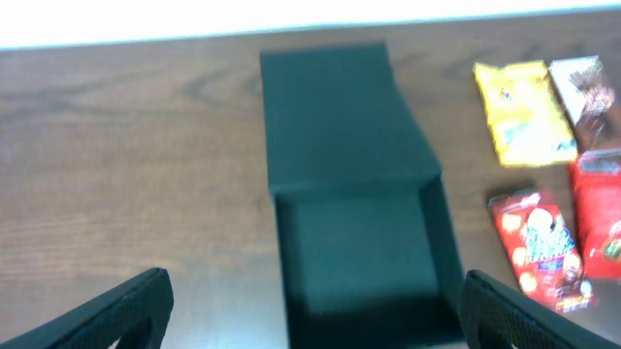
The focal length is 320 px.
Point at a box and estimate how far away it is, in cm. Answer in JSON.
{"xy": [374, 275], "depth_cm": 40.4}
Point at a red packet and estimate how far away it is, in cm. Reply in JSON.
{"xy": [534, 232], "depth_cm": 38.3}
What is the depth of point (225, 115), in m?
0.459
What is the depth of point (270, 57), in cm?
48.8
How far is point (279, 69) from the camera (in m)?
0.482
